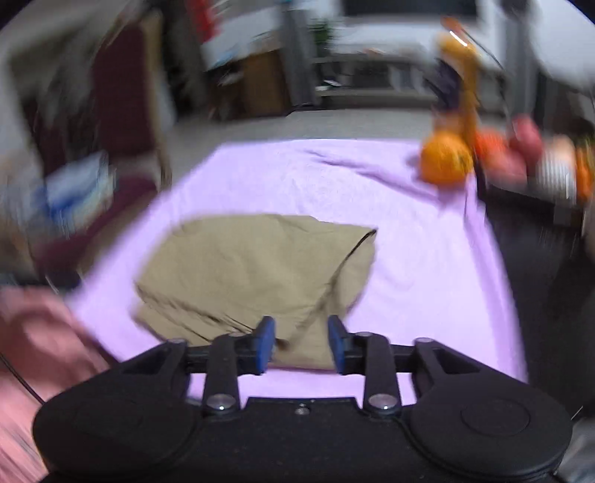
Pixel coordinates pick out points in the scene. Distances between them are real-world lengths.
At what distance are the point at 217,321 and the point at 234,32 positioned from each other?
118.99 inches

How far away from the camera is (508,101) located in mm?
1564

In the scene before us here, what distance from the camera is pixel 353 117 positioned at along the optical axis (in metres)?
1.995

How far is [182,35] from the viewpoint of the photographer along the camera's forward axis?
2.450 metres

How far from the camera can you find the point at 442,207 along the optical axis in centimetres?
39.9

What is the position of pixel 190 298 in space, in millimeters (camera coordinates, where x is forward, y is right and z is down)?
(296, -130, 48)

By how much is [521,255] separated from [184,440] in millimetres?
426

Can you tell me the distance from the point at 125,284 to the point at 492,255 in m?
0.550

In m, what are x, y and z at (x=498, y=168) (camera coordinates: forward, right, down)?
(0.376, 0.339, -0.153)

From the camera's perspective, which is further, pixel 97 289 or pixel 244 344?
pixel 97 289

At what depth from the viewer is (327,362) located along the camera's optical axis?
0.800 ft

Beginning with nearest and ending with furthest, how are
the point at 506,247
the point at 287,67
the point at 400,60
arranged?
the point at 506,247, the point at 400,60, the point at 287,67

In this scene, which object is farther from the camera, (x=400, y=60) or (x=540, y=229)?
(x=400, y=60)

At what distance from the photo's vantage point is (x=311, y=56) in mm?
1974

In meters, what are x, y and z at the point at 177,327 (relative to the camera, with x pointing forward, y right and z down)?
(0.284, -0.144, 0.081)

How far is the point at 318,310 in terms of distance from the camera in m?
0.285

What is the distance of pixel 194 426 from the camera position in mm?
48

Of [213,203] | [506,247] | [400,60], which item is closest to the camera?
[506,247]

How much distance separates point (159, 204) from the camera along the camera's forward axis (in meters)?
0.552

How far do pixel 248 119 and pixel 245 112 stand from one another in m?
0.080

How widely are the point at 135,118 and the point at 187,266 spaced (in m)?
0.576

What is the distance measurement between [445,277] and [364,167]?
297mm

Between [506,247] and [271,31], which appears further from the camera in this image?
[271,31]
